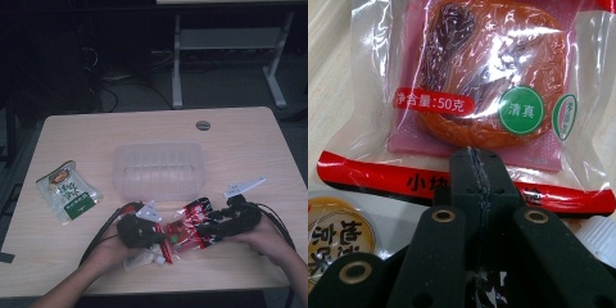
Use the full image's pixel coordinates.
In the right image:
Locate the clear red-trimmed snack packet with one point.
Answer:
(478,82)

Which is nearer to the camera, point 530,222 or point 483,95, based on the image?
point 530,222

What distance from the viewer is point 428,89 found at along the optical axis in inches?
3.79

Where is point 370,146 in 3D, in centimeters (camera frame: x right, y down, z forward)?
(-3.7, -0.3, 11.2)

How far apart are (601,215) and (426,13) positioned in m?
0.101

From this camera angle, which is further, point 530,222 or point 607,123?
point 607,123

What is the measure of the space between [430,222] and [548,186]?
0.051m

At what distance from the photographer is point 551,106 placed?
104 millimetres

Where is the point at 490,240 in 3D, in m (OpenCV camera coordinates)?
(0.008, 0.023, 0.075)

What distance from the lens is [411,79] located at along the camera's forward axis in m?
0.095

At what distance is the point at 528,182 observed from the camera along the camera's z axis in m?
0.097

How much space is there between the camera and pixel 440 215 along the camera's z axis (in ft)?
0.228

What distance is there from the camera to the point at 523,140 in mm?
95

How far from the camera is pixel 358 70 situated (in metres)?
0.127

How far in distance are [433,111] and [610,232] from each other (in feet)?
0.256

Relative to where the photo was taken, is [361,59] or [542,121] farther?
[361,59]

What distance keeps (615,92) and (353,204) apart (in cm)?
13.5

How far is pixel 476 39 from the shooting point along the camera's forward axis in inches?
3.83
